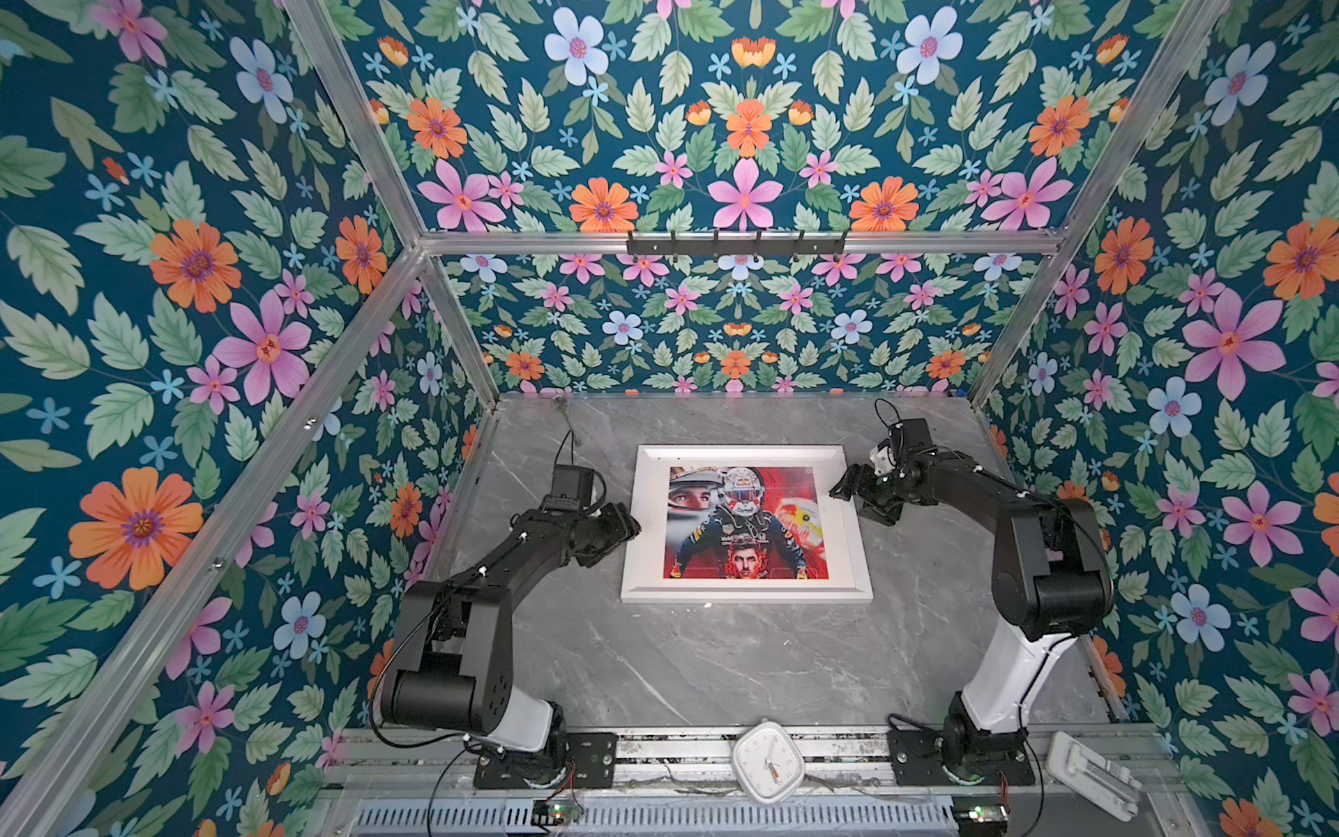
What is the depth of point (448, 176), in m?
0.863
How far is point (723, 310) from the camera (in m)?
1.080
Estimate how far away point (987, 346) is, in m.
1.154
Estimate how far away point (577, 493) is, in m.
0.753
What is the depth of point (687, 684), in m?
0.826
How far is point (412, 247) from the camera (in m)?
0.930
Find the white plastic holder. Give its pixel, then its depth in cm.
(1072, 762), 72.8 cm
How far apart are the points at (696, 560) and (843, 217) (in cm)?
68.0
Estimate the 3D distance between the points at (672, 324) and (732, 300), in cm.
14.2
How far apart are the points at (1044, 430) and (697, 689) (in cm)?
83.8
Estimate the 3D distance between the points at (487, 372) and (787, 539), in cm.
78.9
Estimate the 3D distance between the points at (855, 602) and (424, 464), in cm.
86.0
